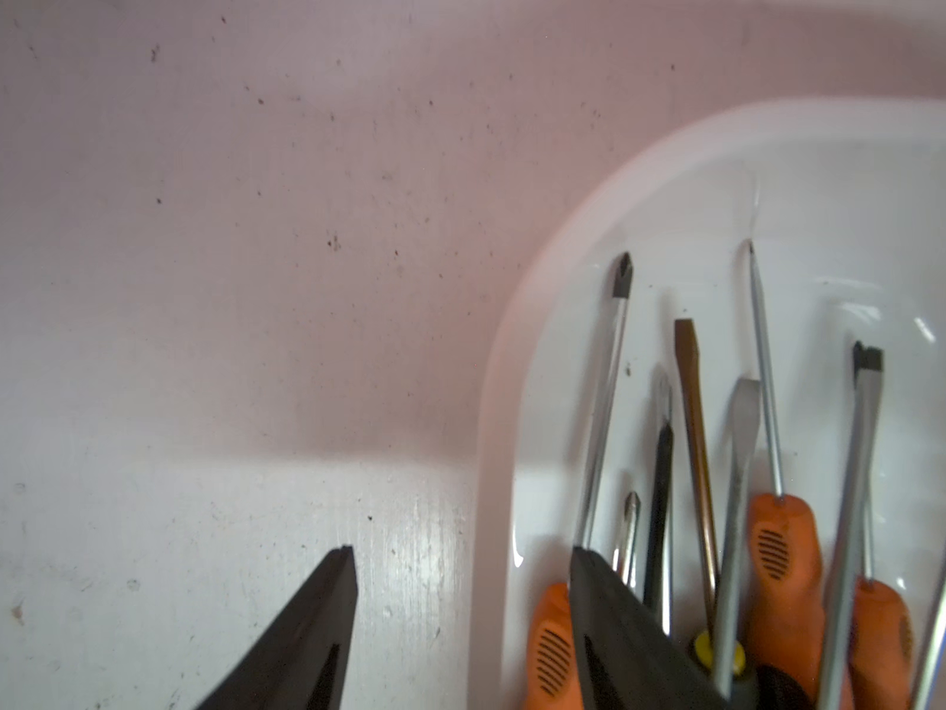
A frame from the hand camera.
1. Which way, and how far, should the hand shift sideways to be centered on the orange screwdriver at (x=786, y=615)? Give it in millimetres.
It's 99 millimetres to the right.
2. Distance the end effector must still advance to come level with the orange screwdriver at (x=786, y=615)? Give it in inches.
Approximately 0.4 inches.
